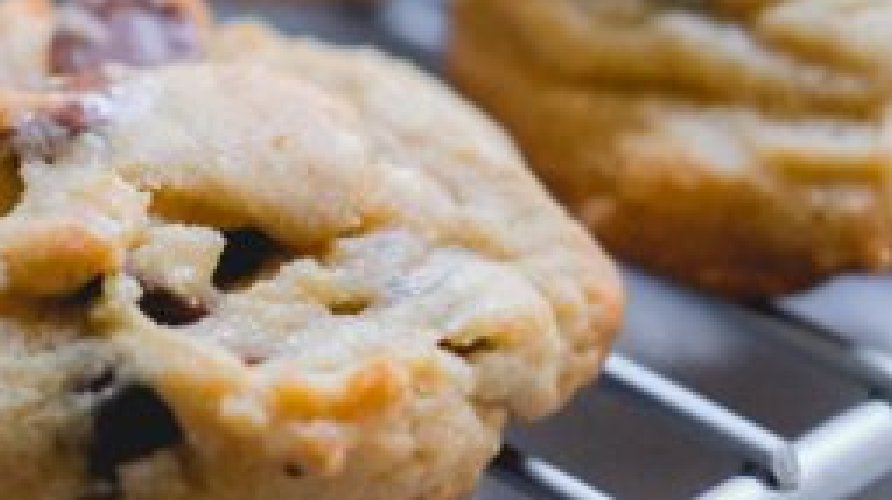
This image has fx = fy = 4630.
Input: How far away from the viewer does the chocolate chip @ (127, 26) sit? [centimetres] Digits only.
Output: 30.8
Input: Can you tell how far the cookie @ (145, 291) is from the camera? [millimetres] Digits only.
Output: 286
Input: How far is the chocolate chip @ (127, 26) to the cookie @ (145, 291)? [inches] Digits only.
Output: 1.1
